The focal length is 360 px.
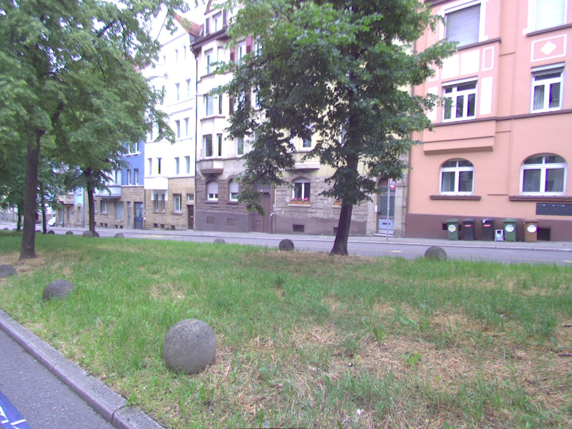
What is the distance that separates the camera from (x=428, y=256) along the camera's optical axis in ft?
21.2

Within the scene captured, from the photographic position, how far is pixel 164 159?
31.6m

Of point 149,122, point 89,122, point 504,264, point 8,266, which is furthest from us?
point 149,122

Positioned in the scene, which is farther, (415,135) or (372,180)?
(415,135)

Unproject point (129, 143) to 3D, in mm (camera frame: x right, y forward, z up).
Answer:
(-16292, 36427, 7137)

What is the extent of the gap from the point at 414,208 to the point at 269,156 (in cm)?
1078

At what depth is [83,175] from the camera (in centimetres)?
1855

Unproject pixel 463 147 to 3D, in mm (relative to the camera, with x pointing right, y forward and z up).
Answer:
(7867, 16196, 2879)

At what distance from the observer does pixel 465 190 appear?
16.1 meters

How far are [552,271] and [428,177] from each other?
41.7 feet

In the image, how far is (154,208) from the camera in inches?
1288

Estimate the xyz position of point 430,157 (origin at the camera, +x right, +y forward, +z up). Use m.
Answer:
(6.81, 17.08, 2.61)

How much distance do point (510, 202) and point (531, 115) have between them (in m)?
3.44

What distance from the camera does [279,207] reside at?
2303cm

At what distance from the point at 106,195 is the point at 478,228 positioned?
3722 centimetres

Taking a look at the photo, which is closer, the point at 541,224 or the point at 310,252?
the point at 310,252

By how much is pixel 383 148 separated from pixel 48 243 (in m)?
8.97

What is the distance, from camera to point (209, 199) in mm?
27531

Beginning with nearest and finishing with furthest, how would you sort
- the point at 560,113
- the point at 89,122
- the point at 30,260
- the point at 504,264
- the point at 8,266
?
1. the point at 504,264
2. the point at 8,266
3. the point at 30,260
4. the point at 89,122
5. the point at 560,113

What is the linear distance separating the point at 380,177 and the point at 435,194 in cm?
286

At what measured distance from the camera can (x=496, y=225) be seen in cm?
1488

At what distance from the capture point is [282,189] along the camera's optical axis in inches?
903

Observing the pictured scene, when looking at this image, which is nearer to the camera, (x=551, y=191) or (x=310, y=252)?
(x=310, y=252)
